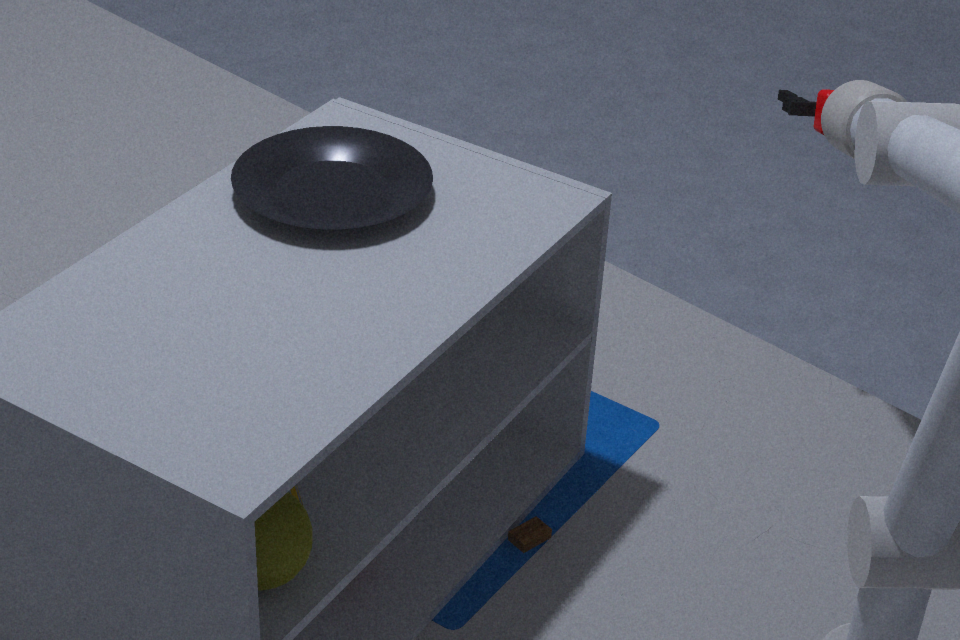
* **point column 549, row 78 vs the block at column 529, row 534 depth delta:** 7 ft
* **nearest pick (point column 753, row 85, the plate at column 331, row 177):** the plate at column 331, row 177
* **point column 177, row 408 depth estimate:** 4 ft
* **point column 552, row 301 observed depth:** 5 ft
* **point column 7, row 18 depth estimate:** 7 ft
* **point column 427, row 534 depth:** 5 ft
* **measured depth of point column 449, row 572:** 5 ft
